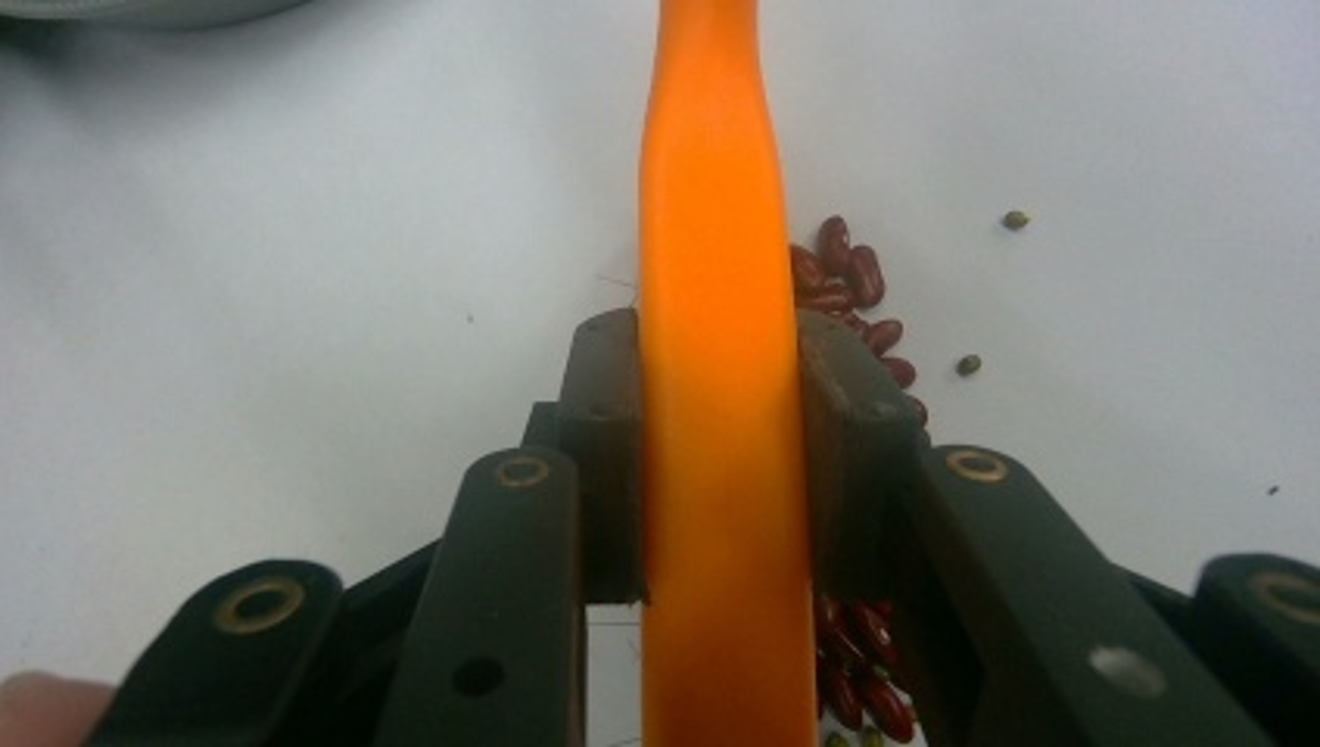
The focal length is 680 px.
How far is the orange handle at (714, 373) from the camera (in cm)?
8.4
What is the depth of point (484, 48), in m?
0.191
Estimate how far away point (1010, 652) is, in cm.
5.2
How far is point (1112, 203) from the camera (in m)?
0.157
